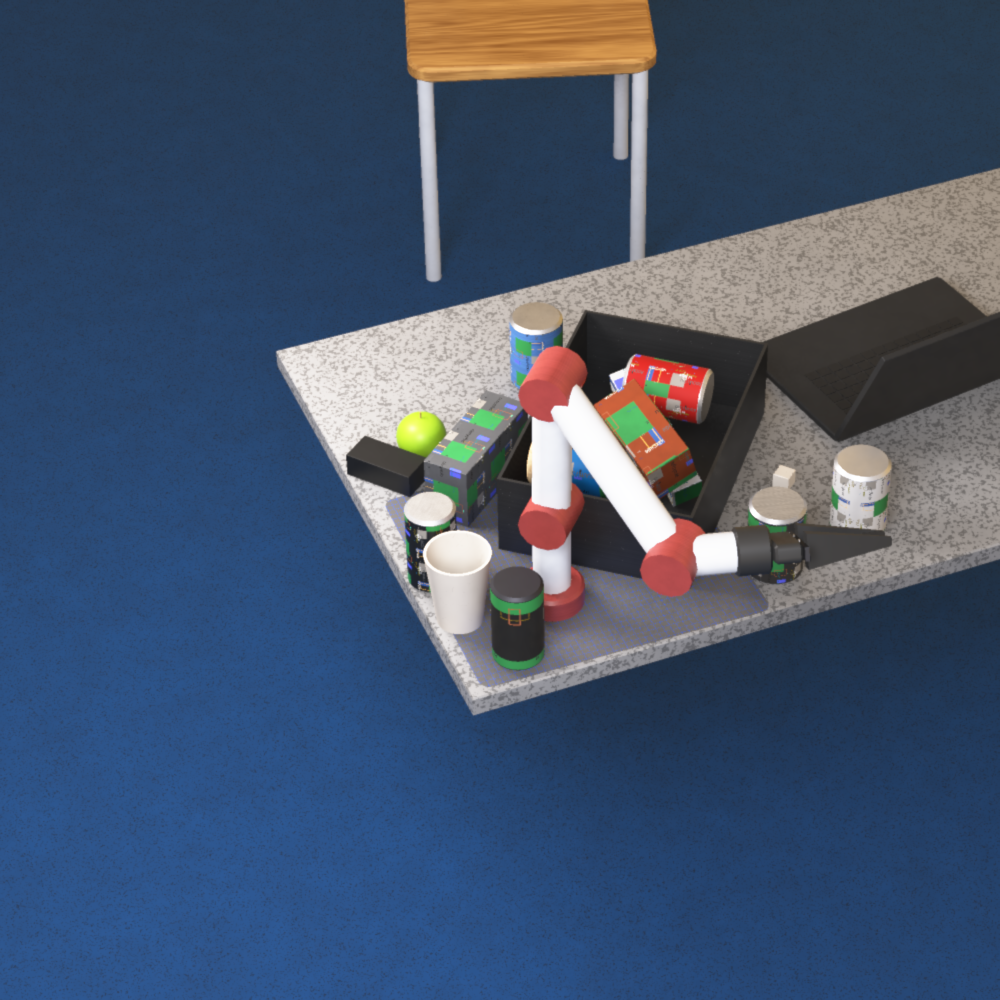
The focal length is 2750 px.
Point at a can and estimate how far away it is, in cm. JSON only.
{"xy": [673, 386], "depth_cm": 361.8}
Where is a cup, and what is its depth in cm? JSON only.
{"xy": [458, 579], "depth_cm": 340.3}
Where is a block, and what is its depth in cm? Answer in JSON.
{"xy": [784, 477], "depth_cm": 366.6}
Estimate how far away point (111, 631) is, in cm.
440.4
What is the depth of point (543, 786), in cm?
412.6
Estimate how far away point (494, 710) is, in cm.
425.0
